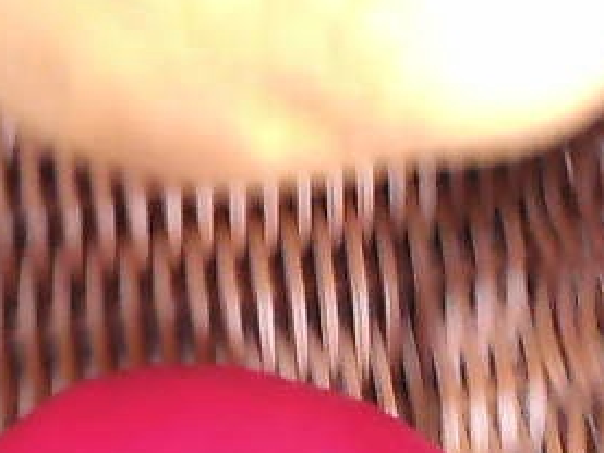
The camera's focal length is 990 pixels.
Q: distance between the surface at (162, 314) and the surface at (443, 316)? Measure in millimetres. No need to be exact. -> Around 48 mm.
whether the surface at (443, 316) is farther from the viewer than the surface at (232, 399) -> Yes.
What is the depth value of the surface at (592, 358)? Measure in millimetres. No need to be exact. -> Around 160 mm.
between the surface at (97, 123) and the surface at (572, 419) which is further from camera -> The surface at (572, 419).
What depth does the camera see the surface at (162, 314) at? Measure in millimetres. No need to be exact. -> Around 164 mm.
I'd like the distance from the camera to the surface at (101, 199). Measure in millimetres. No need to be exact. -> Around 161 mm.
How far apart, point to point, are the surface at (97, 123) and the surface at (101, 199)? Measure in millimetres. No need to be exact. -> Around 50 mm.
